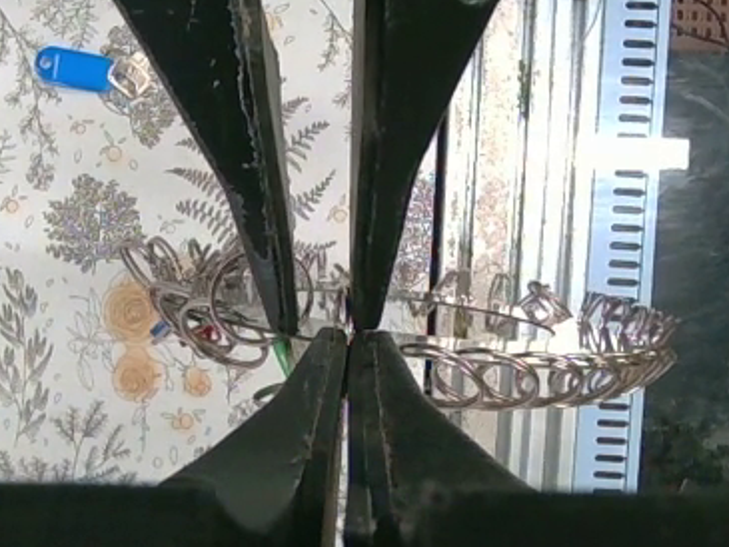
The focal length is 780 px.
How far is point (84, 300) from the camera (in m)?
0.480
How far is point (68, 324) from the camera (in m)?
0.481
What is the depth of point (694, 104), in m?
0.466
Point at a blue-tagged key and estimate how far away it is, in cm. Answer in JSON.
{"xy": [66, 68], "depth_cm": 46.1}
